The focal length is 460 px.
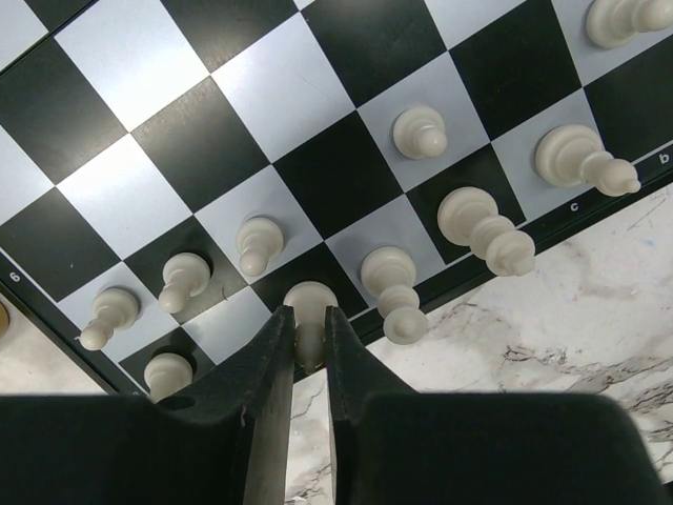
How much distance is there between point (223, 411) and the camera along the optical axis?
66 millimetres

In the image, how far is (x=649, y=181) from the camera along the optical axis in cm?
15.5

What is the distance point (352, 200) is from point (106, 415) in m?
0.124

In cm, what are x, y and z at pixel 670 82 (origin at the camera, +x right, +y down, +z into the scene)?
(10.4, -5.3, 14.2)

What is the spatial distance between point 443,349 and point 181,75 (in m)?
0.147

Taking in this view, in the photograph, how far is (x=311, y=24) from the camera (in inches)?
5.13

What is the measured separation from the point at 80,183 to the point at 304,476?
0.170m

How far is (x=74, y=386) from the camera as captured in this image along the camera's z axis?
19.3 cm

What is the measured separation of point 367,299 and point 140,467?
13.4cm

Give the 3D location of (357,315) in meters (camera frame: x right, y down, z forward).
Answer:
(0.008, 0.023, 0.170)

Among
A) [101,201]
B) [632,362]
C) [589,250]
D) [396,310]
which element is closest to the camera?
[396,310]

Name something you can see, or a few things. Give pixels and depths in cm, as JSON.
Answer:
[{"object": "board", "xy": [145, 63], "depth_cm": 13.2}]

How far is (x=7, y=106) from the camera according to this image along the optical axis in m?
0.135

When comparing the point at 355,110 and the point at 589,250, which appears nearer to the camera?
the point at 355,110

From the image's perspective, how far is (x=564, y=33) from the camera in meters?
0.134

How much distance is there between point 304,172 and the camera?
14.7cm

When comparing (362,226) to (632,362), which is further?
(632,362)

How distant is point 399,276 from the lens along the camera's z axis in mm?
150
